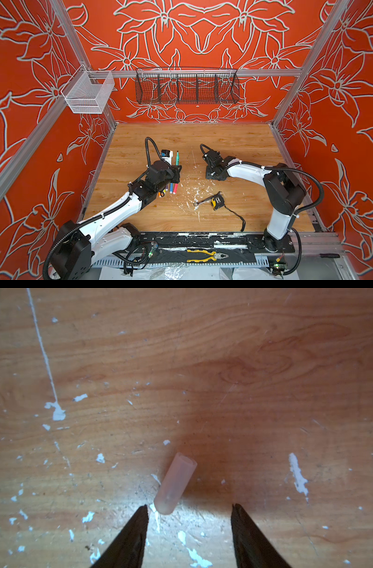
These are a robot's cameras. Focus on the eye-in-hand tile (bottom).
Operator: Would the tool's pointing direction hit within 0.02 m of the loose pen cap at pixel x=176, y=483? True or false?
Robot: true
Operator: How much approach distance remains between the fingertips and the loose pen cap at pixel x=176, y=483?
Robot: 0.017 m
